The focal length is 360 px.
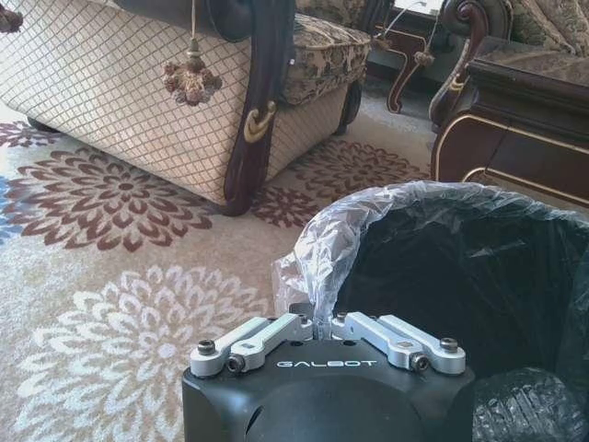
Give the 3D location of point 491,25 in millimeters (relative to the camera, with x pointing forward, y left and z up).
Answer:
(1613, -879, 901)

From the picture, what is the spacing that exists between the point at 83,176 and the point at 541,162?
1148 millimetres

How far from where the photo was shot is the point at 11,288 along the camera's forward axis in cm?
69.4

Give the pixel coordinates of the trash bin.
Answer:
(460,276)

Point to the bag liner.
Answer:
(318, 250)

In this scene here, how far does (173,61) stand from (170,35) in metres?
0.053

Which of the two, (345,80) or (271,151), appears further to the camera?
(345,80)

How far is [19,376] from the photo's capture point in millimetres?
570

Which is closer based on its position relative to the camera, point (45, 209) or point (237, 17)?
point (237, 17)

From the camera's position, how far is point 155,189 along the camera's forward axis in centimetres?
104.7

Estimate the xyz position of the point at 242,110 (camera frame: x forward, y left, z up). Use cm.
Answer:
(83.0, 12.2, 26.4)

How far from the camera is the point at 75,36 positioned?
90.6 centimetres

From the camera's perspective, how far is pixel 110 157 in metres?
1.138

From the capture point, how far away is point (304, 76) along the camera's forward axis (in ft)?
3.070

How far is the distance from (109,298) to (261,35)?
619mm

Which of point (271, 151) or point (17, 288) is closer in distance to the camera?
point (17, 288)

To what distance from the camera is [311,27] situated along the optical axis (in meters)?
1.021

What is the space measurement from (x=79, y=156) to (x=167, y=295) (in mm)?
654

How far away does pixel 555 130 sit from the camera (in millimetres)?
681
